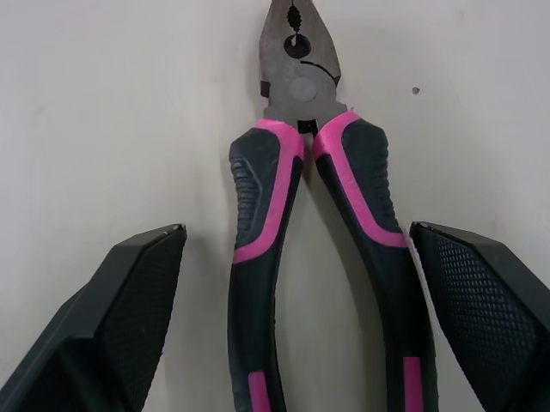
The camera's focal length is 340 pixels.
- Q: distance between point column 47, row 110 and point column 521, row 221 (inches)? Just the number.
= 6.8
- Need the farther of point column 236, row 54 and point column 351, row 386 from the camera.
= point column 236, row 54
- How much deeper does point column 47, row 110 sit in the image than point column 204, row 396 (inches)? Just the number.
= 1.2
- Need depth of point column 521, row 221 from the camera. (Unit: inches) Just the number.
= 4.4
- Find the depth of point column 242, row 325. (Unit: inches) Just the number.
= 3.4
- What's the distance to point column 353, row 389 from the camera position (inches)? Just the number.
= 3.8
